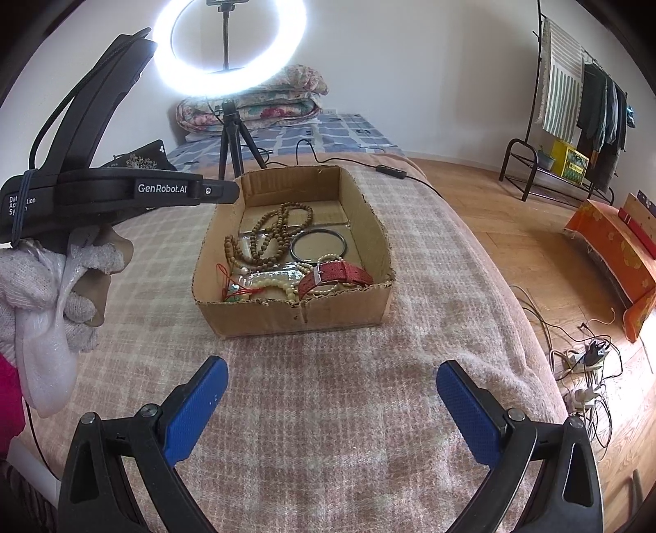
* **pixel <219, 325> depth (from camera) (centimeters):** 19
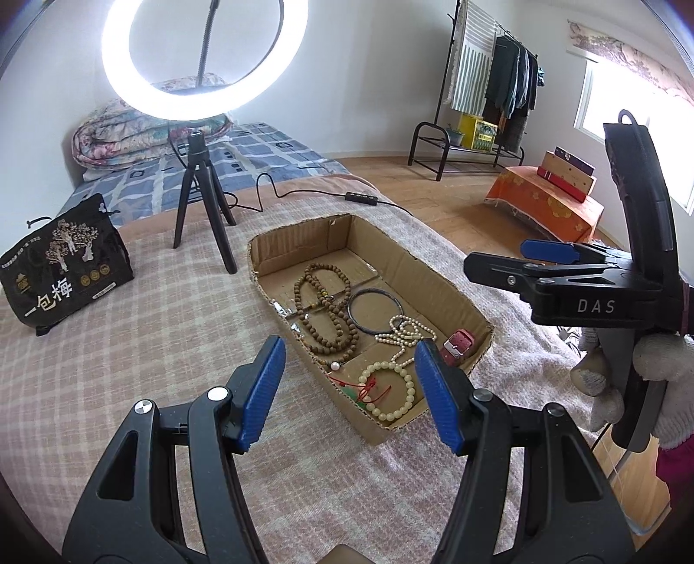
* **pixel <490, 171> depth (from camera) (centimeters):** 232
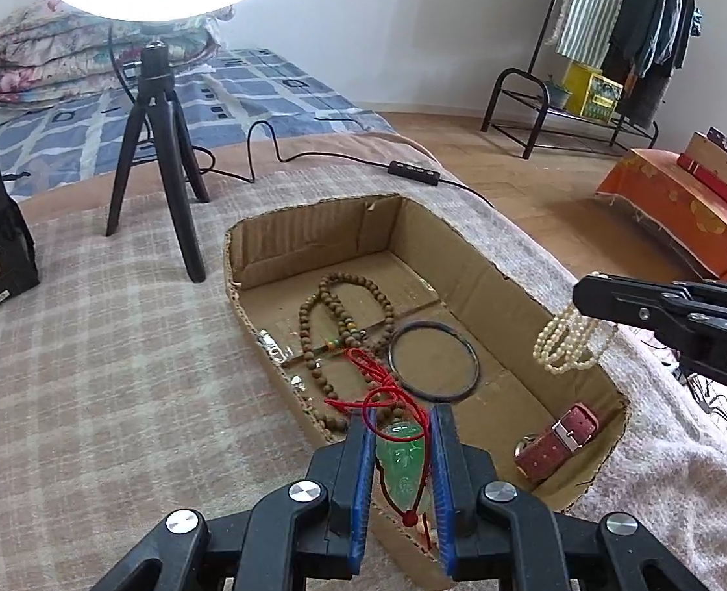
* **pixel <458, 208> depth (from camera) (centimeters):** 47
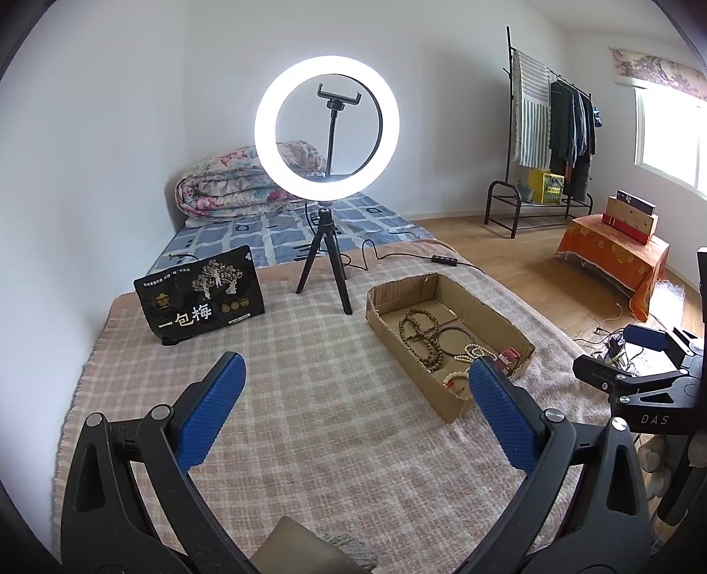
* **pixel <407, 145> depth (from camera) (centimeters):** 175
